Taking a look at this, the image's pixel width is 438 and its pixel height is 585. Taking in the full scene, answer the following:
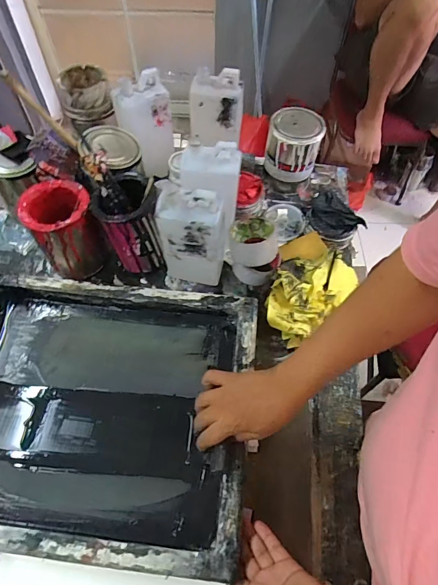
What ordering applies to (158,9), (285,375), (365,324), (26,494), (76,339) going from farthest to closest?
1. (158,9)
2. (76,339)
3. (26,494)
4. (285,375)
5. (365,324)

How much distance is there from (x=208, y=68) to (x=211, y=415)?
2.320 meters

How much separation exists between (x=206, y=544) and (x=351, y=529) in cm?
20.5

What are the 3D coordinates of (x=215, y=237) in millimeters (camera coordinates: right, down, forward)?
(-5, -82, 561)

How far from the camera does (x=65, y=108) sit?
28.17 inches

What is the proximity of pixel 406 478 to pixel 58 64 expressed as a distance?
2.736 m

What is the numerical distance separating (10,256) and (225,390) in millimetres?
527

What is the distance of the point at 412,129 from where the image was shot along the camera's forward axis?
1588 mm

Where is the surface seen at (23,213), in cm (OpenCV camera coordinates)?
(-31.6, -12.8, 61.2)

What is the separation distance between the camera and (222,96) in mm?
691

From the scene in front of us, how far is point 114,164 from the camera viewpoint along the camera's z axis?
638 millimetres

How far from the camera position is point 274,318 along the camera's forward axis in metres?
0.644

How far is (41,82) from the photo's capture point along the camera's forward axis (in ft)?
7.067

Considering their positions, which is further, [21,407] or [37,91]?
[37,91]

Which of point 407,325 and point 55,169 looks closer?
point 407,325

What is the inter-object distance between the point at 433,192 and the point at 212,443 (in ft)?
6.867

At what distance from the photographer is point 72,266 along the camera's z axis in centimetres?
67.4

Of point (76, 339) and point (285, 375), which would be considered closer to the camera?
point (285, 375)

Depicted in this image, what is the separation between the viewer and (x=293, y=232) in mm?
788

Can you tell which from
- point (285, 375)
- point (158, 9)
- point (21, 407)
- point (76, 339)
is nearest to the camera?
point (285, 375)

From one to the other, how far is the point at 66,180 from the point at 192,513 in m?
0.562

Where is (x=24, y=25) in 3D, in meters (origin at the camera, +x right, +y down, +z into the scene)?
(-1.039, -1.424, 2.019)

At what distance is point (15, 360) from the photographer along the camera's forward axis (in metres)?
0.636
